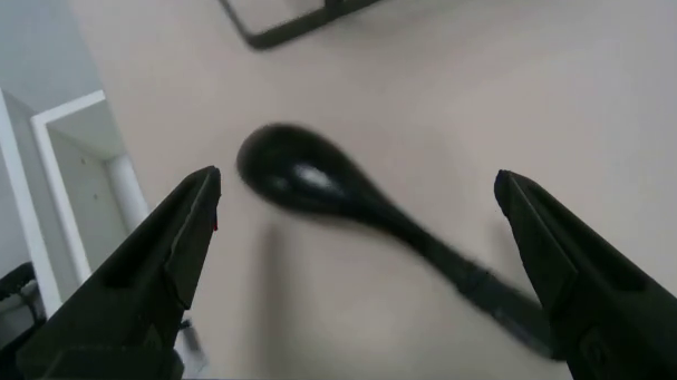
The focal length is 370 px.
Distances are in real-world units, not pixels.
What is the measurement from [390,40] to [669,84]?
219mm

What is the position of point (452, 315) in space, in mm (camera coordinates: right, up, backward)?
(61, -68, -196)

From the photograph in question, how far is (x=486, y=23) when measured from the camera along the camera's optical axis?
27.3cm

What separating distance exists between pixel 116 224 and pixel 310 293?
0.506m

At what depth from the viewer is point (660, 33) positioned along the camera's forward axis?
0.974 ft

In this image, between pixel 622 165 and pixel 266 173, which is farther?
pixel 622 165

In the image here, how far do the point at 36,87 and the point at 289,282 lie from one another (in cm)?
134.0

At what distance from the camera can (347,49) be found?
0.244 metres

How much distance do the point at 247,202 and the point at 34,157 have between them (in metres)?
0.442

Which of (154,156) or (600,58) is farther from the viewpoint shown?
(600,58)

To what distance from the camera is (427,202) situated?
0.217m

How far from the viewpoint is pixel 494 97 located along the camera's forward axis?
250 millimetres

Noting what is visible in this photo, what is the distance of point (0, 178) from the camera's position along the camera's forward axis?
1.019 m

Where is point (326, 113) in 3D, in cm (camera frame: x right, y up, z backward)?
(-0.8, 4.8, -22.7)

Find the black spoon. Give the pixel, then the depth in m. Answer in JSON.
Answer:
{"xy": [312, 184], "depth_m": 0.176}

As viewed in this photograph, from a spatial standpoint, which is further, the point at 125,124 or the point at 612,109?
the point at 612,109

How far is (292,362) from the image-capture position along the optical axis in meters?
0.179

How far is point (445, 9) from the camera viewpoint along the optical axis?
26.9cm
